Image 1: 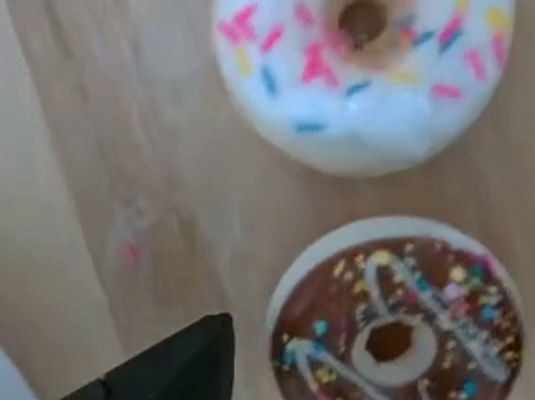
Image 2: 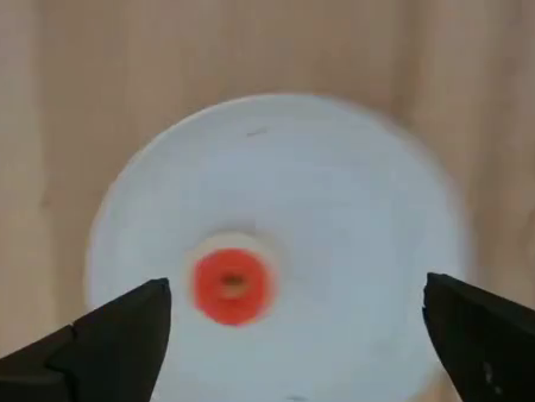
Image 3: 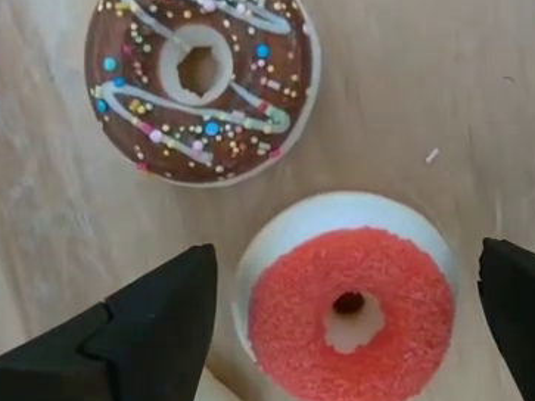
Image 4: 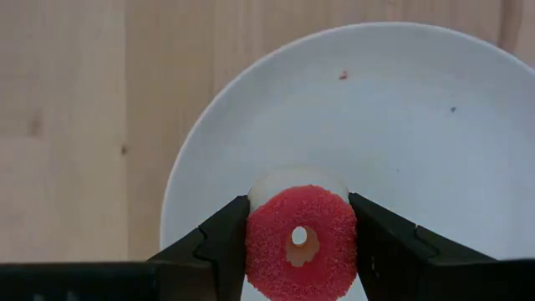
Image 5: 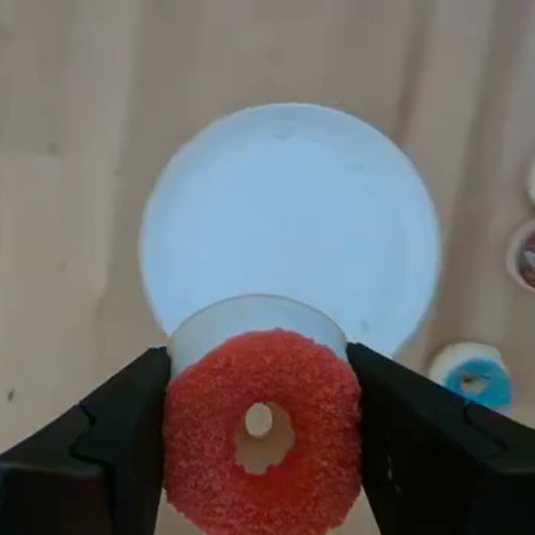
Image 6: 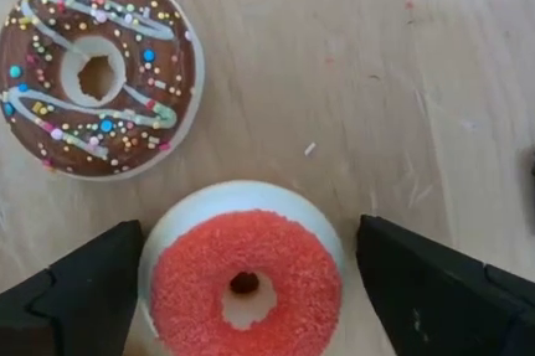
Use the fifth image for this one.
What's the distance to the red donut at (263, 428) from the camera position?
about 92 mm
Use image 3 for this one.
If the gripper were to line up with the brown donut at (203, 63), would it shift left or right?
left
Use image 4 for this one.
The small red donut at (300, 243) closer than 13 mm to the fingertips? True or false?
false
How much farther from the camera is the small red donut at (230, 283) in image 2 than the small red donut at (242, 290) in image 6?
108 mm
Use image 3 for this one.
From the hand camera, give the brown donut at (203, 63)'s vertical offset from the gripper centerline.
up 42 mm
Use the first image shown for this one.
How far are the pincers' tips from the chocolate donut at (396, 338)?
about 13 mm
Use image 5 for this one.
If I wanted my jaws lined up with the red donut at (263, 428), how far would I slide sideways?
right 1 mm
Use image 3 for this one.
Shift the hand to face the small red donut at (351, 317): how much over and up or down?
right 1 mm / down 8 mm
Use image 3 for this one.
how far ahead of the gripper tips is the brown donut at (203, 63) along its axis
about 6 mm
